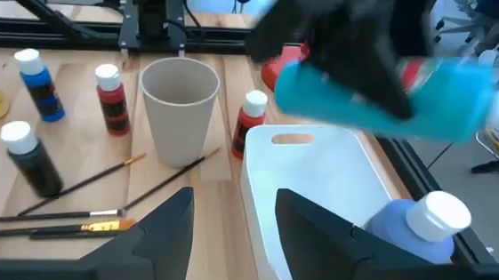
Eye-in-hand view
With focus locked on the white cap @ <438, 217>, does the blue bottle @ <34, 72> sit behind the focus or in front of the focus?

behind the focus

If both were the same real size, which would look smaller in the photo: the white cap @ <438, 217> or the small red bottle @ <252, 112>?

the small red bottle

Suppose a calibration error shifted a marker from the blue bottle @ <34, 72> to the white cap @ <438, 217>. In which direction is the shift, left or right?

right

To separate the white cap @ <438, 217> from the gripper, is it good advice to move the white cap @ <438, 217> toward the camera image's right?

yes

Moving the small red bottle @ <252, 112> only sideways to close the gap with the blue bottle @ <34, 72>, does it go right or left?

left

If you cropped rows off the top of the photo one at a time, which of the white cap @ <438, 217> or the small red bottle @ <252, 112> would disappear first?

the small red bottle

